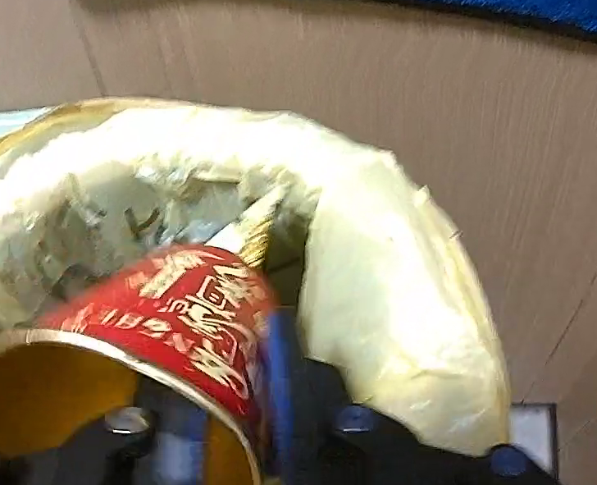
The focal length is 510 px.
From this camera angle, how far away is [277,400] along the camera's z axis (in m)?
0.09

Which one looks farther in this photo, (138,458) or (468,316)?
(468,316)

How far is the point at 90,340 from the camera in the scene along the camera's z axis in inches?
3.58

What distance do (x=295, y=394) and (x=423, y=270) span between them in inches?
3.10

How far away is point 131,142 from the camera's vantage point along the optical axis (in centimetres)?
23.5

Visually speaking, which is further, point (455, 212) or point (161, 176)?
point (455, 212)

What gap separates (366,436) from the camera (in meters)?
0.08

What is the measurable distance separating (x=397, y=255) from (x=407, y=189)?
3.2 cm

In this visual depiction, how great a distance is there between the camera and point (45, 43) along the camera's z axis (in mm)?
273

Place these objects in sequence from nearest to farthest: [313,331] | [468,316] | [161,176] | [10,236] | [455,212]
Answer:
[468,316] < [313,331] < [10,236] < [161,176] < [455,212]

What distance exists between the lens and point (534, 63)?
23.7 centimetres

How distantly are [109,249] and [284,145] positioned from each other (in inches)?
4.33

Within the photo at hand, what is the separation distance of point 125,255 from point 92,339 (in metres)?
0.18

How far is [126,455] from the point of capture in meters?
0.07

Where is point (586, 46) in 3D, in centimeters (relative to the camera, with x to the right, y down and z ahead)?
(15.7, -9.8, 22.3)

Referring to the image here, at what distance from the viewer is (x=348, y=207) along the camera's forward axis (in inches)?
7.34

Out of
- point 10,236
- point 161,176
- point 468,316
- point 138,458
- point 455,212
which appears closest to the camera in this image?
point 138,458

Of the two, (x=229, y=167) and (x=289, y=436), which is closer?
(x=289, y=436)

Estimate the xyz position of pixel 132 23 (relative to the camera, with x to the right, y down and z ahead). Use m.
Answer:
(-0.094, -0.125, 0.258)

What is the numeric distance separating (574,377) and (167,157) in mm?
476

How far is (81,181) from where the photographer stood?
23.2 centimetres

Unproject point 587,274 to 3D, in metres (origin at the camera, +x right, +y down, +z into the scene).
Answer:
(0.227, 0.030, 0.350)

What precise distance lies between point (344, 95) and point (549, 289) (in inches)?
9.27
